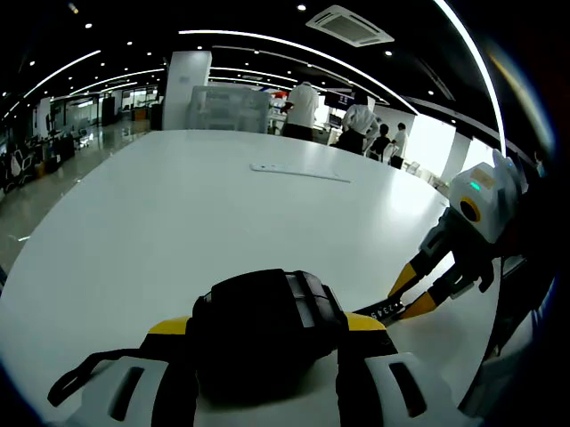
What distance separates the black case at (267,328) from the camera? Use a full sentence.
From the viewpoint of this photo, the black case at (267,328) is 6.8 centimetres away.
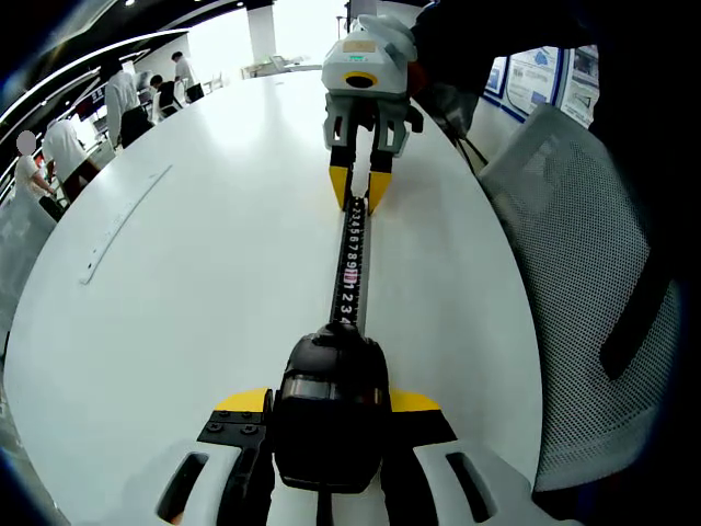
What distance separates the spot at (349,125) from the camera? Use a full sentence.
From the viewpoint of this photo, the spot at (349,125) is 20.9 centimetres away.
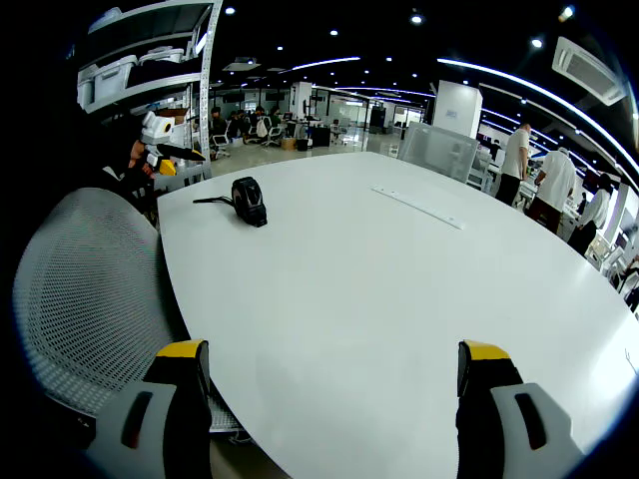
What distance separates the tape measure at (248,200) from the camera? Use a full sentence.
From the viewpoint of this photo, the tape measure at (248,200) is 38.9 centimetres away.
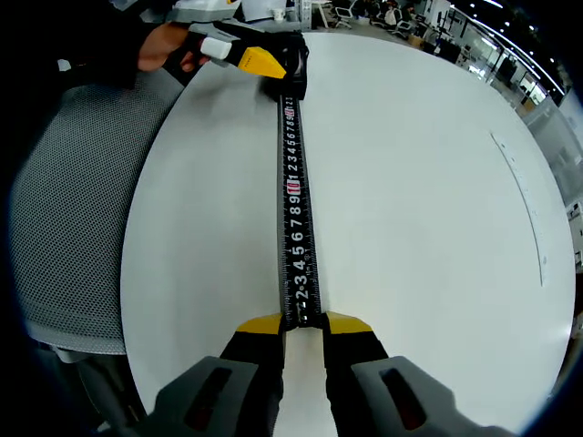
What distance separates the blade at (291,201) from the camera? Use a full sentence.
From the viewpoint of this photo, the blade at (291,201) is 14.0 centimetres away.
